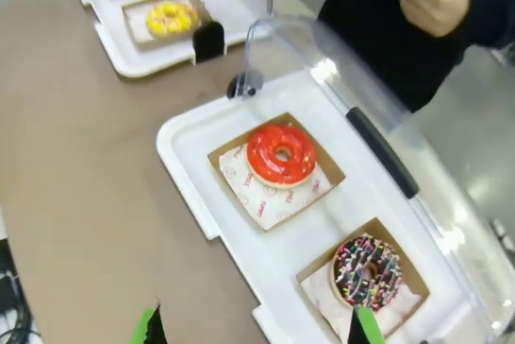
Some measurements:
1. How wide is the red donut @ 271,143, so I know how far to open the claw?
9.1 centimeters.
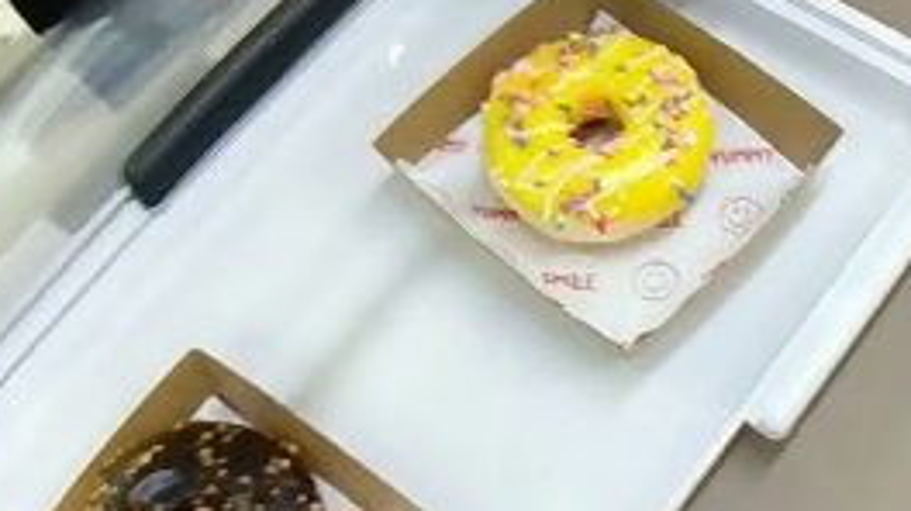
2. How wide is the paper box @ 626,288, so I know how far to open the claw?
13.8 centimeters.
